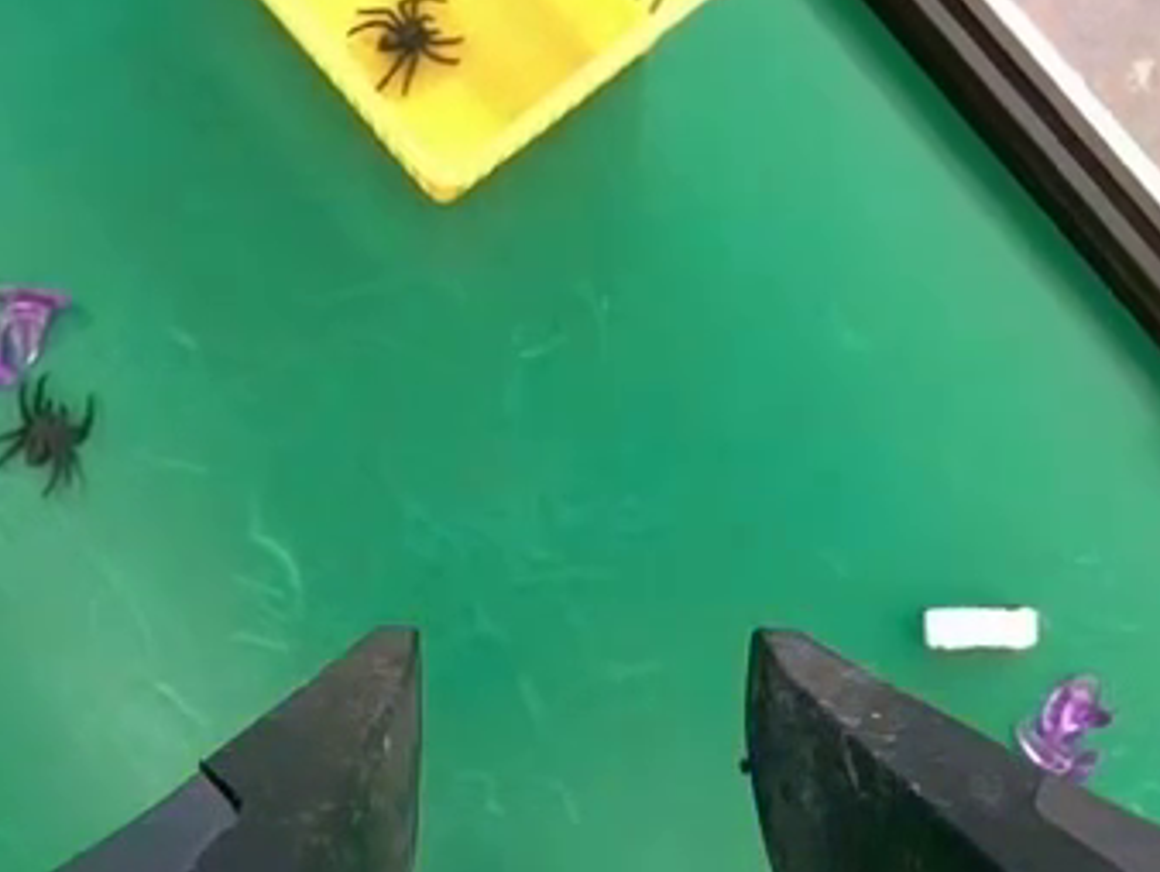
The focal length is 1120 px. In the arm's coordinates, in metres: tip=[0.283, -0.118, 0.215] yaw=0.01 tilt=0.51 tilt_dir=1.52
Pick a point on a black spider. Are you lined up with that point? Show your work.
Black spider: at (410, 29)
Where the gripper would land: (517, 677)
Offset right in the image ≈ -0.034 m
Offset up in the image ≈ 0.196 m
Image right, in the arm's axes = (cos(yaw), sin(yaw)) = (cos(0.01), sin(0.01)) = (1.000, 0.010)
Image up, in the arm's axes = (-sin(yaw), cos(yaw)) = (-0.010, 1.000)
Move = offset right × image right + offset up × image up = -0.034 × (1.000, 0.010) + 0.196 × (-0.010, 1.000) = (-0.036, 0.196) m
New position = tip + move = (0.283, -0.118) + (-0.036, 0.196) = (0.247, 0.078) m
Length of the move = √((-0.036)² + 0.196²) = 0.199 m
Lined up (within 0.02 m)? 0.199 ≥ 0.02, so no
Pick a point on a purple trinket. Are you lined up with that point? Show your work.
Purple trinket: at (5, 348)
Where the gripper would land: (517, 677)
Offset right in the image ≈ -0.150 m
Offset up in the image ≈ 0.095 m
Image right, in the arm's axes = (cos(yaw), sin(yaw)) = (cos(0.01), sin(0.01)) = (1.000, 0.010)
Image up, in the arm's axes = (-sin(yaw), cos(yaw)) = (-0.010, 1.000)
Move = offset right × image right + offset up × image up = -0.150 × (1.000, 0.010) + 0.095 × (-0.010, 1.000) = (-0.151, 0.093) m
New position = tip + move = (0.283, -0.118) + (-0.151, 0.093) = (0.132, -0.025) m
Length of the move = √((-0.151)² + 0.093²) = 0.177 m
Lined up (within 0.02 m)? 0.177 ≥ 0.02, so no
